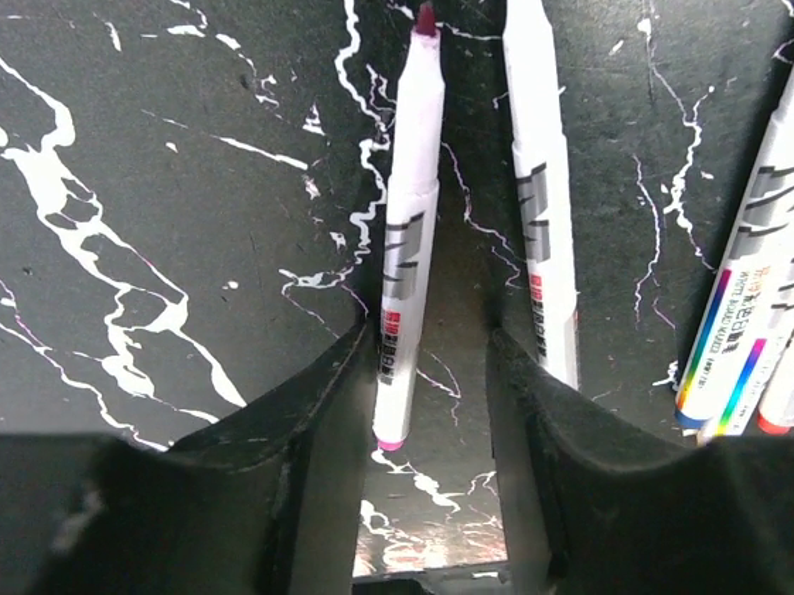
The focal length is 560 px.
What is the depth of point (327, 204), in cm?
11.9
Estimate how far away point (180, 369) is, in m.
0.161
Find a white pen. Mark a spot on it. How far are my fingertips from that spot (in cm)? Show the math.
Where the fingertips would meet: at (429, 329), depth ≈ 14.9 cm
White pen: at (412, 190), depth ≈ 11.1 cm
Forward = object depth - fingertip depth = 11.1 - 14.9 = -3.8 cm
Right of the fingertips ≈ -0.3 cm
Down from the fingertips ≈ -3.2 cm
Distance = √(forward² + right² + down²) = √((-3.8)² + (-0.3)² + (-3.2)²) = 5.0 cm
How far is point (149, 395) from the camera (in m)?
0.171
